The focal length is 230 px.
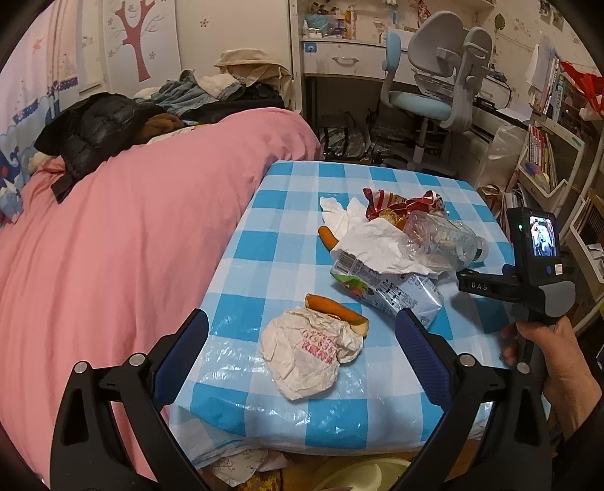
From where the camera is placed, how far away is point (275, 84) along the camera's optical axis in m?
0.886

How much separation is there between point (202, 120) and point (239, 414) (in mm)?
899

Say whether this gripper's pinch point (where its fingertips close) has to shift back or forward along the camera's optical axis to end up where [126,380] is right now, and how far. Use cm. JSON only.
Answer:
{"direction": "back", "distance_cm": 8.0}

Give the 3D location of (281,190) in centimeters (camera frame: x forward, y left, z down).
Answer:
(42.2, 3.6, -10.2)

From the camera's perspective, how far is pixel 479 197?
1.353 feet

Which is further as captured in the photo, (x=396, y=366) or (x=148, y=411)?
(x=396, y=366)

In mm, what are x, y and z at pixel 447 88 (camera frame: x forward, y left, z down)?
(621, -577, -619)

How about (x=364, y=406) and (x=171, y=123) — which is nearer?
(x=364, y=406)

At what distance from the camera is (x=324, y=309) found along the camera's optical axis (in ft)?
0.779

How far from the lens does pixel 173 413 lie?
16.5 cm

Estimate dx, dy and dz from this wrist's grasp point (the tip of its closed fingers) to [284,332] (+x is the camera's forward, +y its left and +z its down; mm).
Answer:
(69, 14, 44)

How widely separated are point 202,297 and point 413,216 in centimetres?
28.8

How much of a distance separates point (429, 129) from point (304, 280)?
5.305ft

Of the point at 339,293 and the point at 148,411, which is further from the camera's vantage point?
the point at 339,293

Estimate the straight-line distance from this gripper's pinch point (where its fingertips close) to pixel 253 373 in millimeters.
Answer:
123

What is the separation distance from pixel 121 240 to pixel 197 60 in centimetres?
118.1

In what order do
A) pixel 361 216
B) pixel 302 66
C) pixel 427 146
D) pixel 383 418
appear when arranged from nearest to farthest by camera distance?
pixel 383 418 < pixel 361 216 < pixel 302 66 < pixel 427 146

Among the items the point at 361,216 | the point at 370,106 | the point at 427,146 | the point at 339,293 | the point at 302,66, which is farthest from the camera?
the point at 370,106

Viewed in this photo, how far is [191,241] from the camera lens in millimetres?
303

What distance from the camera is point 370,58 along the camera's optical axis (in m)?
0.830

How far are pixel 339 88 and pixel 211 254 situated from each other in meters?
1.613

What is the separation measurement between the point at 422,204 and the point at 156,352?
13.21 inches

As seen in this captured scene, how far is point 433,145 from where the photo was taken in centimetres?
123.9

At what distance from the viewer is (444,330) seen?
22.2 cm

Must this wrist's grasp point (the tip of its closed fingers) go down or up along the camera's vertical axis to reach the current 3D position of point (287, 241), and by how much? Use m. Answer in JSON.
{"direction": "up", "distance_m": 0.041}

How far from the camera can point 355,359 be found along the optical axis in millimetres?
210

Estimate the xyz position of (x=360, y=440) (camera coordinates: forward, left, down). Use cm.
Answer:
(14.9, -5.4, 17.4)
